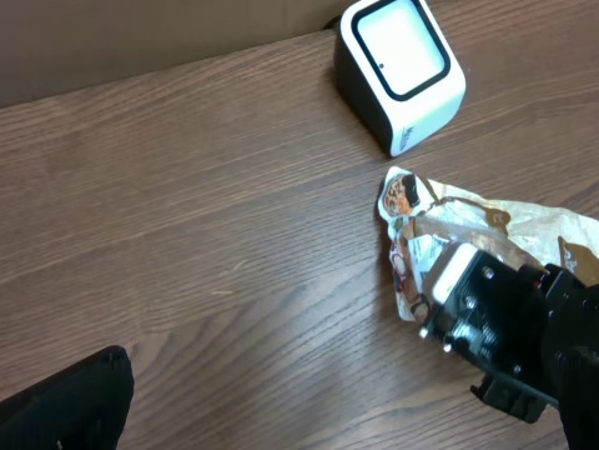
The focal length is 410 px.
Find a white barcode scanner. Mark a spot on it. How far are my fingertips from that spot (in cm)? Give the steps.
Where the fingertips would meet: pixel (336, 369), depth ≈ 9.5 cm
White barcode scanner: pixel (401, 79), depth ≈ 35.2 cm
Ahead = object depth - fingertip depth = 35.2 - 9.5 = 25.7 cm
Right of the fingertips ≈ 5.4 cm
Down from the fingertips ≈ -16.1 cm
Straight-line distance = √(ahead² + right² + down²) = √(25.7² + 5.4² + (-16.1)²) = 30.8 cm
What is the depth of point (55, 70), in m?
0.378
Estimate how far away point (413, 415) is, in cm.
34.2
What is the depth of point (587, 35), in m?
0.478
